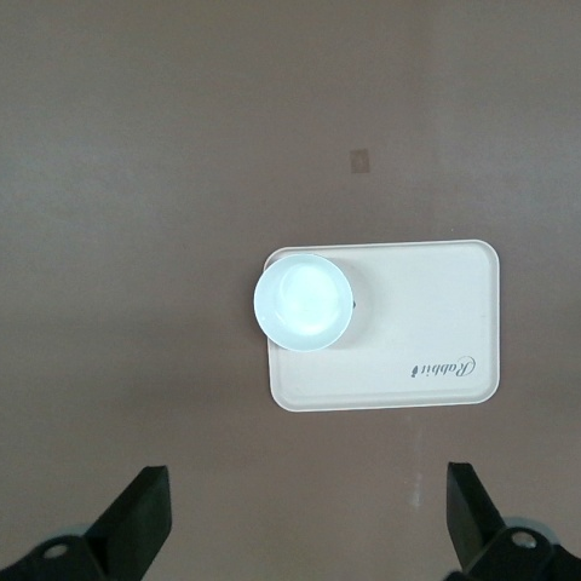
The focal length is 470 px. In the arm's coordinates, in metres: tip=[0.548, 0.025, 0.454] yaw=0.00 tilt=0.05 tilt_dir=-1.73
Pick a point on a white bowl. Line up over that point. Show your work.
White bowl: at (303, 299)
Where the gripper would land: (334, 298)
Offset right in the image: about -0.041 m
Offset up in the image: about -0.001 m
Image right, in the arm's axes = (cos(yaw), sin(yaw)) = (cos(0.00), sin(0.00)) = (1.000, 0.000)
Image up, in the arm's axes = (-sin(yaw), cos(yaw)) = (0.000, 1.000)
Move = offset right * image right + offset up * image up = -0.041 * (1.000, 0.000) + (-0.001) * (0.000, 1.000) = (-0.041, -0.001) m
New position = tip + move = (0.548, 0.025) + (-0.041, -0.001) = (0.507, 0.024) m
Length of the move = sqrt((-0.041)^2 + (-0.001)^2) = 0.041 m
Lined up before the move (within 0.02 m)? 0.041 >= 0.02, so no
